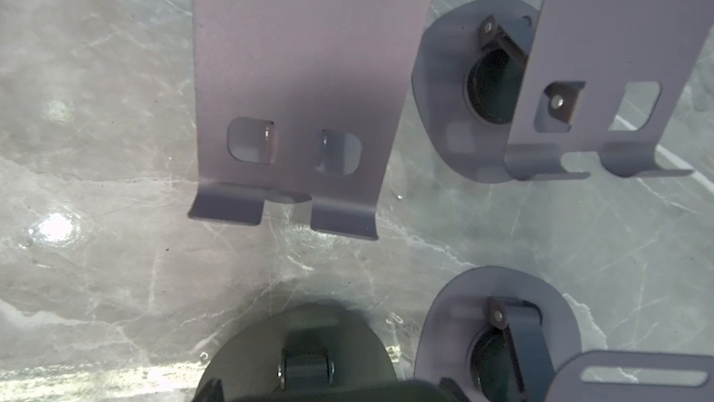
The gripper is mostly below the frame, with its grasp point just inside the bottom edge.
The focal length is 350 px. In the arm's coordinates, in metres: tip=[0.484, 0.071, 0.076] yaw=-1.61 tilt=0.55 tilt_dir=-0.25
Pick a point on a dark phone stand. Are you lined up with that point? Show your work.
Dark phone stand: pixel (302, 343)
Going straight down, the gripper lands at: (315, 333)
Error right in the image ≈ -0.006 m
Error up in the image ≈ -0.003 m
Image right, in the arm's axes = (cos(yaw), sin(yaw)) = (cos(-1.61), sin(-1.61)) = (-0.039, -0.999)
Image up, in the arm's axes = (-sin(yaw), cos(yaw)) = (0.999, -0.039)
Move = error right * image right + error up * image up = -0.006 * (-0.039, -0.999) + (-0.003) * (0.999, -0.039) = (-0.003, 0.006) m
Goal = tip + move = (0.484, 0.071) + (-0.003, 0.006) = (0.481, 0.077) m
Length of the move = sqrt((-0.003)^2 + 0.006^2) = 0.007 m
Lined up (within 0.02 m)? 0.007 < 0.02, so yes
